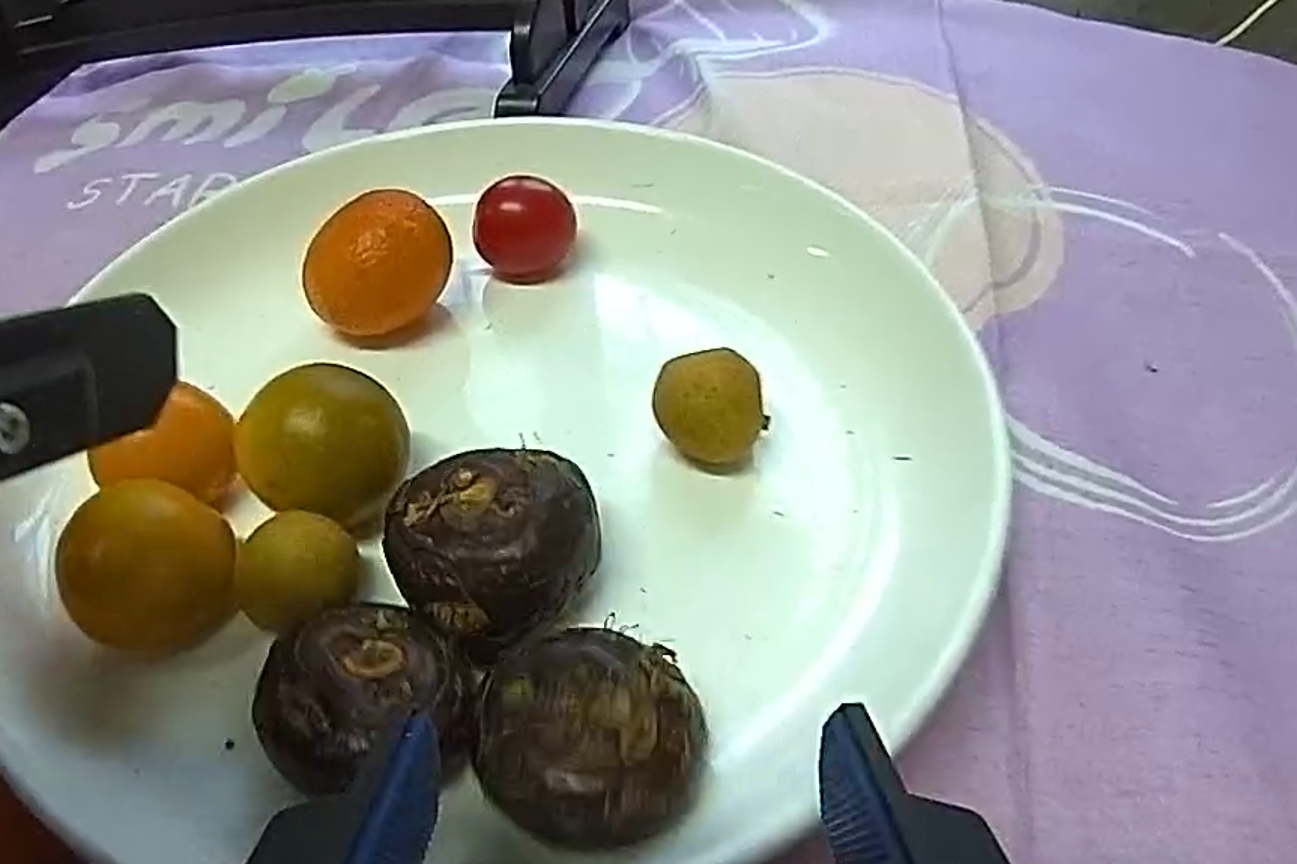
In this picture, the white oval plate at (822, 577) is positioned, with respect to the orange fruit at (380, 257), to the right.
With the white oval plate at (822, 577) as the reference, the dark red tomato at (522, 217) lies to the left in the picture.
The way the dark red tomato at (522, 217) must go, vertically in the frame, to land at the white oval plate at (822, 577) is down.
